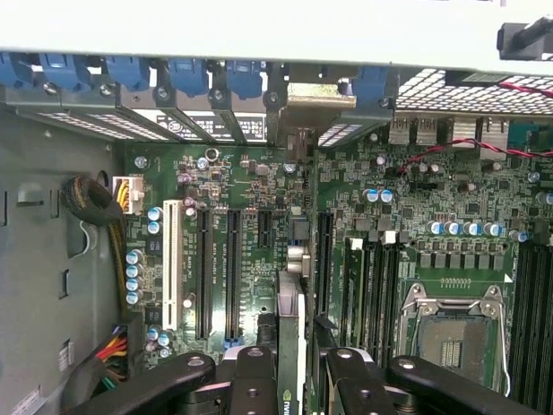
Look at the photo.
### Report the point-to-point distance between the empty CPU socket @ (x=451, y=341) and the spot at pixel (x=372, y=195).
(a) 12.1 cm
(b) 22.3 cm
a

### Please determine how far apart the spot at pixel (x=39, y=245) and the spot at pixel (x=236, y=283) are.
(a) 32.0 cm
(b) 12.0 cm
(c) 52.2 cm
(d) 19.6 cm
b

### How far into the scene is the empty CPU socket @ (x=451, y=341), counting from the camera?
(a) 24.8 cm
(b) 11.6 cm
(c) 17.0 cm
a

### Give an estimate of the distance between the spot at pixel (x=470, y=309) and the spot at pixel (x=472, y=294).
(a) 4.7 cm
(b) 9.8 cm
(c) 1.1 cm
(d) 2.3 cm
c

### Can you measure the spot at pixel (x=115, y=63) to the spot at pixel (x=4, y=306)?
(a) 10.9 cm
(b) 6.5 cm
a

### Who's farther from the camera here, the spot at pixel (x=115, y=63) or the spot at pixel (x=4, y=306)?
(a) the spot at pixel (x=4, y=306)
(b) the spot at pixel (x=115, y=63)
a

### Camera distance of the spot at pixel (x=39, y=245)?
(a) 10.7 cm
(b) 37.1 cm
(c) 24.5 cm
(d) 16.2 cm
d

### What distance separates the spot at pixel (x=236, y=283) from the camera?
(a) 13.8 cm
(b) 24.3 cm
b

